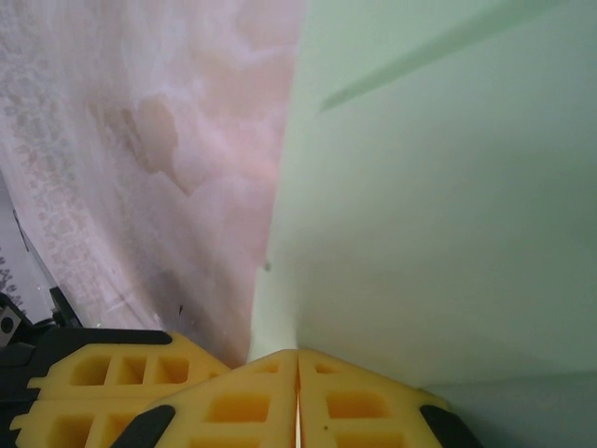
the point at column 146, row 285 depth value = 17 centimetres
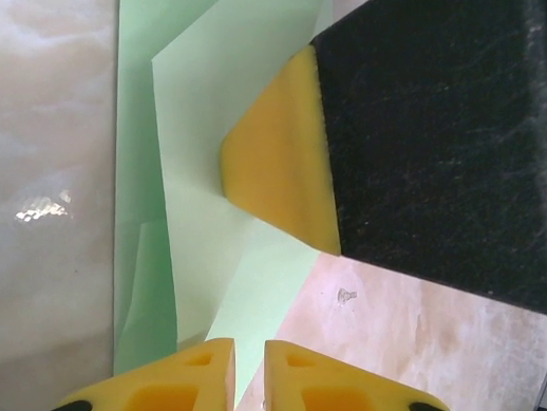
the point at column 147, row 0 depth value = 11 centimetres
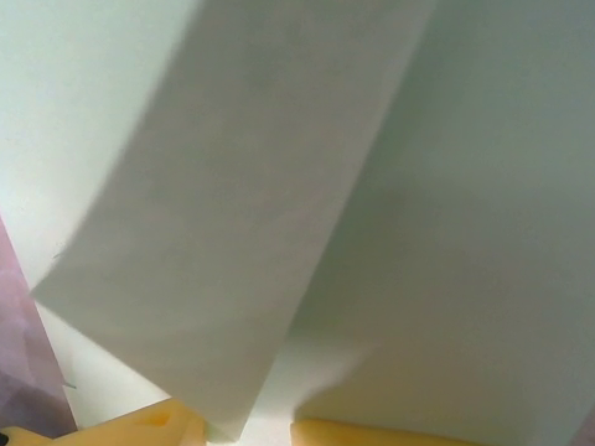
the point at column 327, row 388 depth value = 7 centimetres
